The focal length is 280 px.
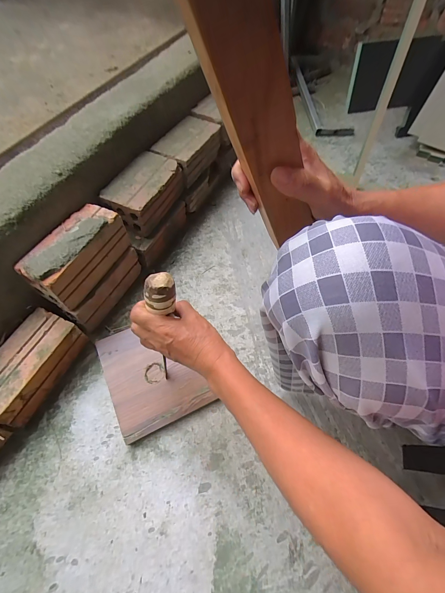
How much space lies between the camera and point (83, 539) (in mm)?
386

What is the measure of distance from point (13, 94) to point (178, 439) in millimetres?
862

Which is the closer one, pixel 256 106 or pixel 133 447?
pixel 256 106

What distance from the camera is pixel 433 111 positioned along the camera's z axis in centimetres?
87.3

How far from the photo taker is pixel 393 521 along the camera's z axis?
0.166 m

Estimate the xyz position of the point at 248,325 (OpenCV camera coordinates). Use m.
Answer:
(0.051, 0.059, 0.559)

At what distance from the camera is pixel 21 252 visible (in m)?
0.428

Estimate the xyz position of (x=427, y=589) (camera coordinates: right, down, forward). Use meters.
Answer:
(0.098, 0.140, 0.133)

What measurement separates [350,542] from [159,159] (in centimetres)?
64.3

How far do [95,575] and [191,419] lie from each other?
22.3cm

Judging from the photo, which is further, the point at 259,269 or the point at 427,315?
the point at 259,269

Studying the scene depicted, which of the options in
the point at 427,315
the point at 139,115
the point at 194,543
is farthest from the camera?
the point at 139,115

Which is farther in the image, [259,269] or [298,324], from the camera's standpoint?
[259,269]

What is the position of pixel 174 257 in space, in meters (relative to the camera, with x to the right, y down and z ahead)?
(-0.110, -0.089, 0.639)

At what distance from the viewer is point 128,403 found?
18.11 inches

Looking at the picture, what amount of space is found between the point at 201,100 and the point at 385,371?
77.2 cm

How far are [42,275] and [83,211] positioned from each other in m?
0.146

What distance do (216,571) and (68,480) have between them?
24.5 centimetres

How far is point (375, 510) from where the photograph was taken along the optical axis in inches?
6.77

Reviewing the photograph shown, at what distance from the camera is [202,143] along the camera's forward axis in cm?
64.5

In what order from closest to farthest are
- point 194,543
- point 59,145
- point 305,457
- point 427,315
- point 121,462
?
point 427,315 < point 305,457 < point 194,543 < point 121,462 < point 59,145

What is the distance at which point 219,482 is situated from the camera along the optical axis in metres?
0.423

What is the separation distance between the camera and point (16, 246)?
42.1 cm
